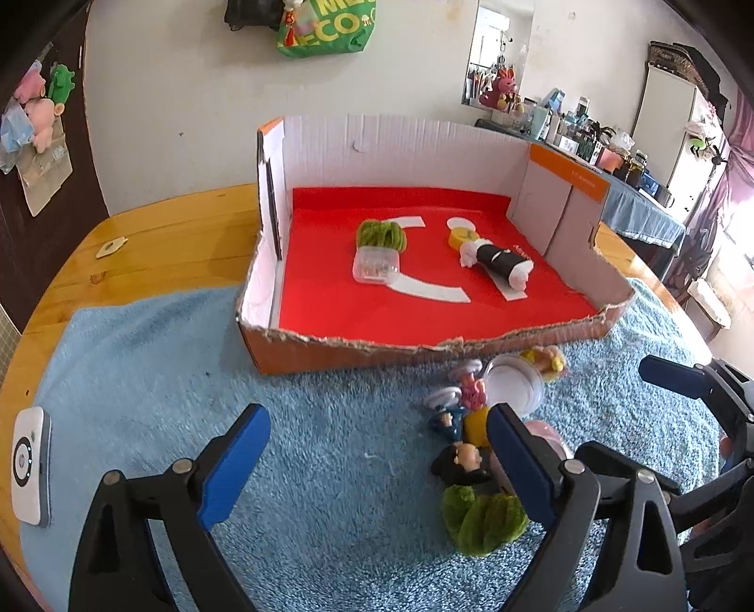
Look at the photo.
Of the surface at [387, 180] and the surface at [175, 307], the surface at [175, 307] is lower.
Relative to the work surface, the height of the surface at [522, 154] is 86 mm.
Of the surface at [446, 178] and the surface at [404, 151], the surface at [404, 151] is higher.
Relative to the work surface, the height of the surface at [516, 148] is 91 mm.
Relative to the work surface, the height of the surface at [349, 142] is 77 mm.
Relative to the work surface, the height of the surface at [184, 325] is 0 mm.
